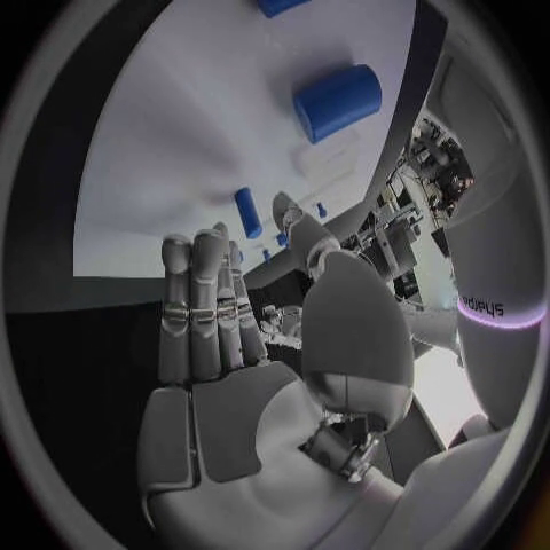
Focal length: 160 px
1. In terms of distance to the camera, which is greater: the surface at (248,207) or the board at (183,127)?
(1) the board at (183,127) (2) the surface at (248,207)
(2)
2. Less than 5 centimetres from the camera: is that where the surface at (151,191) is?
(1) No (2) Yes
(1)
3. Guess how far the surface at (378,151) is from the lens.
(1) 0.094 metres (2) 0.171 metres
(2)
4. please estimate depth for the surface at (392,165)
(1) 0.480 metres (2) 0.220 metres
(2)
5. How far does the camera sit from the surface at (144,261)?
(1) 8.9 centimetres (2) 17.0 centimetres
(2)
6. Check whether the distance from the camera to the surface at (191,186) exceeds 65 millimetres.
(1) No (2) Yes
(2)
